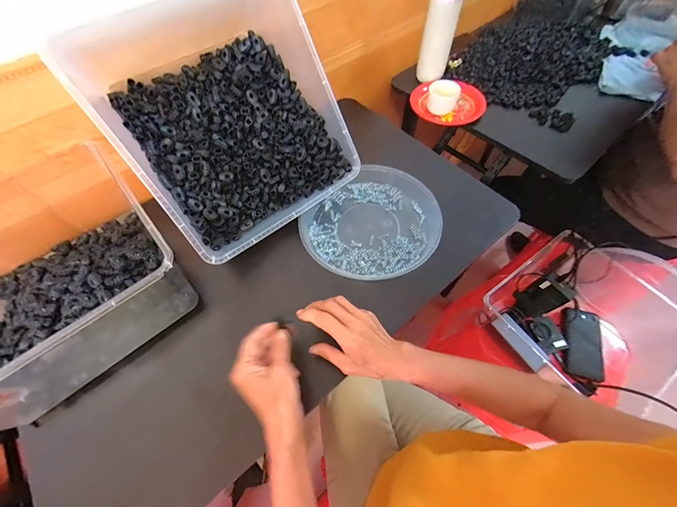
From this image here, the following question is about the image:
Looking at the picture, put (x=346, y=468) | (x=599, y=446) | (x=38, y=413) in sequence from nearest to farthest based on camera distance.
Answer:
(x=599, y=446), (x=38, y=413), (x=346, y=468)

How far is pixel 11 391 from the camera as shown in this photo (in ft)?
1.031

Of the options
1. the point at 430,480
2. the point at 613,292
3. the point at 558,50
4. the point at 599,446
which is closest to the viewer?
the point at 599,446

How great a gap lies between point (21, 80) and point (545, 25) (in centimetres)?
114.3

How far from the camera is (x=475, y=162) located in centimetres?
79.9

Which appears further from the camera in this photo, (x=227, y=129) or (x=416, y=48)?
(x=416, y=48)

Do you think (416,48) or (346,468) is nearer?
(346,468)

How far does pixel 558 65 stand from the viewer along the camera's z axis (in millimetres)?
723

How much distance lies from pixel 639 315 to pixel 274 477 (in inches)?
32.38

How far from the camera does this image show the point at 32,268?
0.474m

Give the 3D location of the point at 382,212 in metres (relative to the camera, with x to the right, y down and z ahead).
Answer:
(0.083, -0.077, 0.530)

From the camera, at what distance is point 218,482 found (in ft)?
1.265

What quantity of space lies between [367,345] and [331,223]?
245 mm

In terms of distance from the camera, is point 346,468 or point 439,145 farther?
point 439,145

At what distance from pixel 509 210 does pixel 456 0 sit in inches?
17.17

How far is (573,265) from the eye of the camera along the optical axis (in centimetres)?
66.3

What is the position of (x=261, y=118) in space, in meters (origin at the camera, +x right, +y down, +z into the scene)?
(-0.124, -0.218, 0.461)

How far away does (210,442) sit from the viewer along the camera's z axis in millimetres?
409

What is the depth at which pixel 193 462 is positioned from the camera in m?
0.385

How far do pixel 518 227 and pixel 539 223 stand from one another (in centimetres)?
49.0

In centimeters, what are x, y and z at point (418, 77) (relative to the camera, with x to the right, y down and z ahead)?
(21.2, -46.4, 75.2)

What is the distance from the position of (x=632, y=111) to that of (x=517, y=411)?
81.9 centimetres

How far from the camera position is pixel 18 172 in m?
0.422
